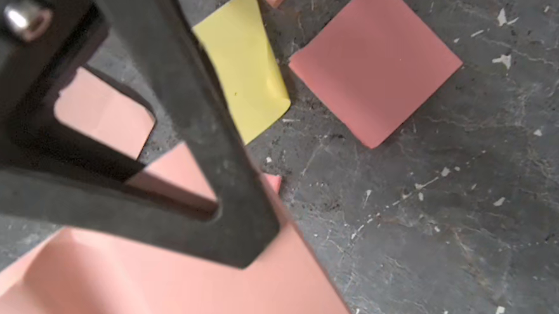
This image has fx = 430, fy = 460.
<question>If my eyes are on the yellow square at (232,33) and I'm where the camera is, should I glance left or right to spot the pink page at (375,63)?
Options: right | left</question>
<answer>right</answer>
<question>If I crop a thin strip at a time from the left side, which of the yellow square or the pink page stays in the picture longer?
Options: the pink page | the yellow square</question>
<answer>the pink page</answer>
